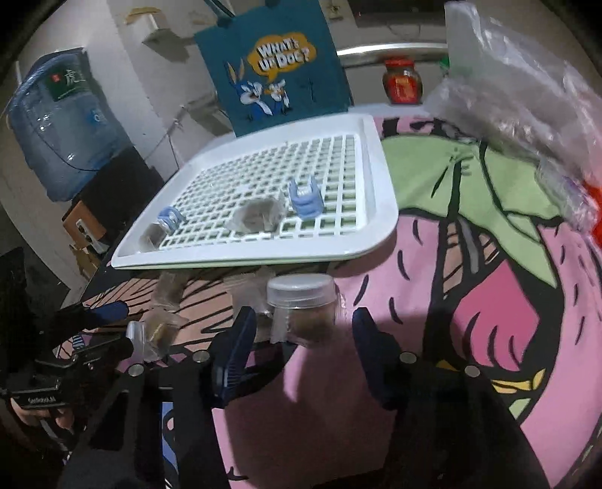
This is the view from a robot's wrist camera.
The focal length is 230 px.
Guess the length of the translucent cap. approximately 1.5 inches
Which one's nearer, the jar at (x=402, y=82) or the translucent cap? the translucent cap
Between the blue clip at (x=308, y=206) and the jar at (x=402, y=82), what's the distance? approximately 15.0 inches
